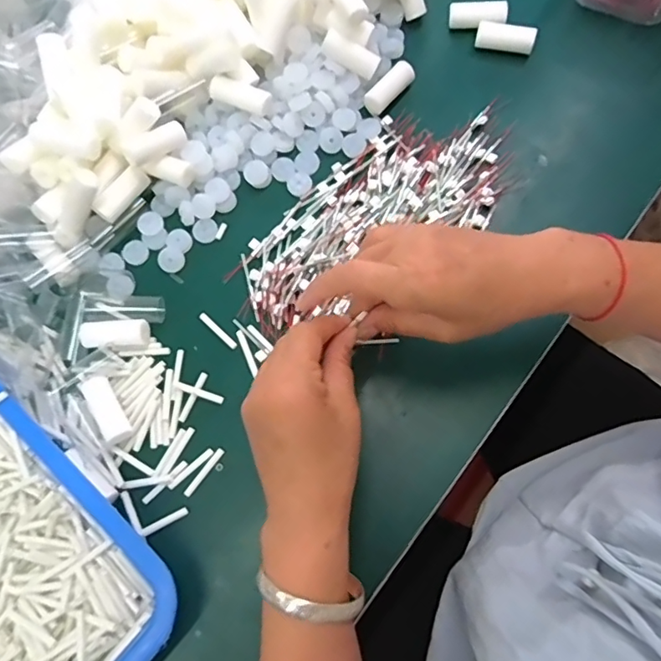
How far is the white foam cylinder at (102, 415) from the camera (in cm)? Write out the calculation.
Edge pixels: (89, 377), (121, 441)
Physical size ≈ 5.5 cm
Size in pixels = sqrt((121 - 89)^2 + (441 - 377)^2) = 72 px
Focal length ≈ 520 px
Depth = focal length * physical size / size in pixels = 520 * 5.5 / 72 = 39.7 cm
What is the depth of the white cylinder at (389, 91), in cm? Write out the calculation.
Edge pixels: (412, 66), (367, 110)
Physical size ≈ 5.5 cm
Size in pixels = sqrt((412 - 367)^2 + (110 - 66)^2) = 63 px
Depth = focal length * physical size / size in pixels = 520 * 5.5 / 63 = 45.4 cm
